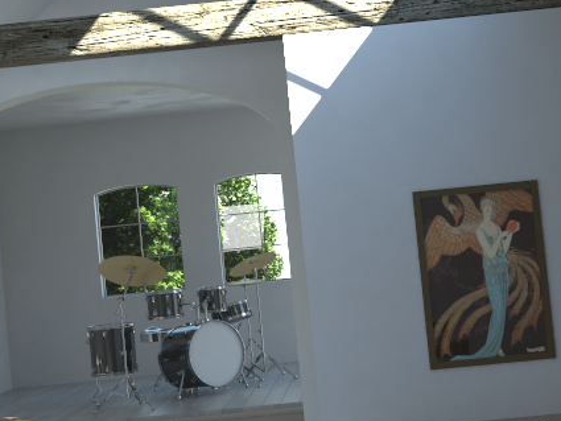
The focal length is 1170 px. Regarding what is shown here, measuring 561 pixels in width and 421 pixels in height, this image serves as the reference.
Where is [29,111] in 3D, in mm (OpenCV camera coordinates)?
(-2558, -1013, 12049)

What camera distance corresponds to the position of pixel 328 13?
273 inches

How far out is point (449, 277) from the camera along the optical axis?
269 inches

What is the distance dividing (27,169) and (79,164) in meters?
0.61

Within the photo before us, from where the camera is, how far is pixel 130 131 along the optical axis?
13.5 meters

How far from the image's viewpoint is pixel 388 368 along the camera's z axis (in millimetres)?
6858

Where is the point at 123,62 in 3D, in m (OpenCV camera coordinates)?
(-1.11, -1.04, 8.29)

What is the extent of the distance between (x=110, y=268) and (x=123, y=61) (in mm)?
3143

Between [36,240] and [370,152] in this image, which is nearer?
[370,152]

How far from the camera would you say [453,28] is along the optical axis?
22.6ft

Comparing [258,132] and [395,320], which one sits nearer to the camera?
[395,320]

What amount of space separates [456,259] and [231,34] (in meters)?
1.88

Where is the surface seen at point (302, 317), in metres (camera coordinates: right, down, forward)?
(0.16, 0.74, 8.17)

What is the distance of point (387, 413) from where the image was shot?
270 inches

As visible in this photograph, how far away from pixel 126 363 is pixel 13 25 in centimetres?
436

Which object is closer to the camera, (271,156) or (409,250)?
(409,250)

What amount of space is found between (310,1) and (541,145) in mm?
1612

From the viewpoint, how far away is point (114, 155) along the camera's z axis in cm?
1351

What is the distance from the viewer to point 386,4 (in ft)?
22.7

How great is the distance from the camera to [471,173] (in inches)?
270

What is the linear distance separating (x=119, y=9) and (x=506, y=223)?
3.24 metres
